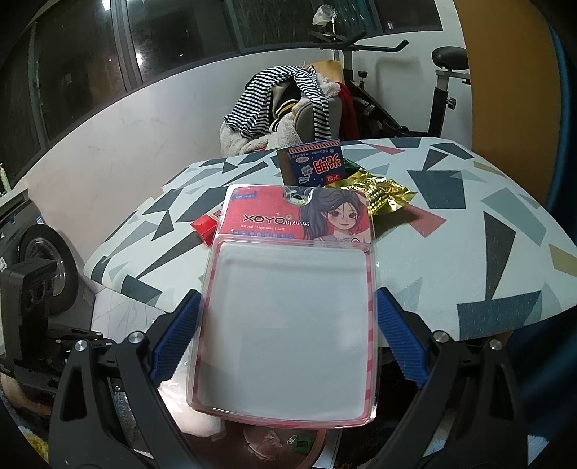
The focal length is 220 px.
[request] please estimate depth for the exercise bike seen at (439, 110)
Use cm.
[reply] About 69.8 centimetres
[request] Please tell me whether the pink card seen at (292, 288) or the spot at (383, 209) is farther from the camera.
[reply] The spot at (383, 209)
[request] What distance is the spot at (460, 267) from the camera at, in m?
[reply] About 0.175 metres
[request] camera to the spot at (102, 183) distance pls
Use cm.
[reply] About 90.6 centimetres
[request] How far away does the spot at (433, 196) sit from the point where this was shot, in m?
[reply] About 0.282 metres
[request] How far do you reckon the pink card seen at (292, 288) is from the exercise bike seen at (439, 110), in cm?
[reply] About 104.1 centimetres
